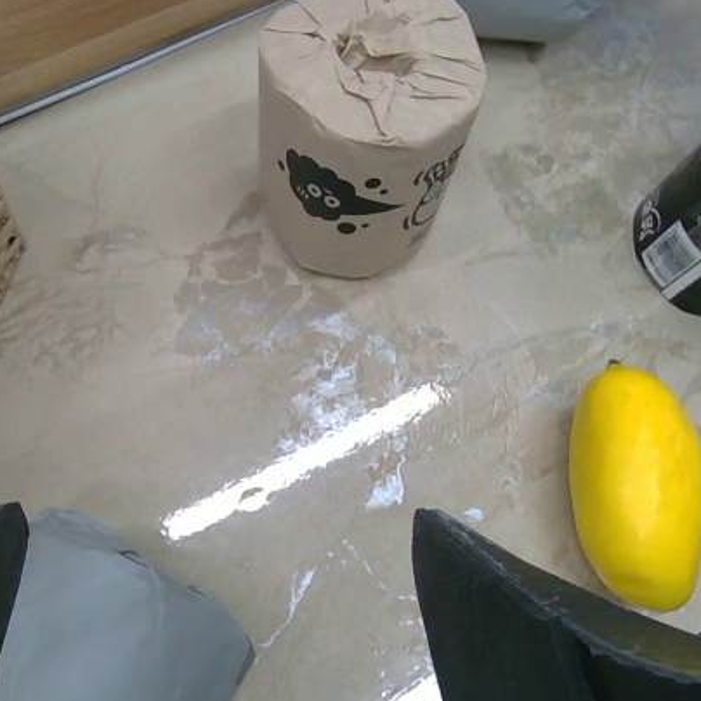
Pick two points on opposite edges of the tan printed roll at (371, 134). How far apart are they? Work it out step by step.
True size ≈ 10.0 cm
Endpoints: (261, 134), (467, 134)
Size in pixels = 467 - 261 = 206 px
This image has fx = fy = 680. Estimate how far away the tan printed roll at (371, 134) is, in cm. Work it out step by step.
Distance = focal length · true size / size in pixels = 680 · 10.0 / 206 = 33.0 cm
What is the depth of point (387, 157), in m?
0.30
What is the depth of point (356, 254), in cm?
37.2
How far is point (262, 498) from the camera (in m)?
0.35
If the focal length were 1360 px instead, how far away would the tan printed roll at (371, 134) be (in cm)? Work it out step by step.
Distance = focal length · true size / size in pixels = 1360 · 10.0 / 206 = 66.0 cm
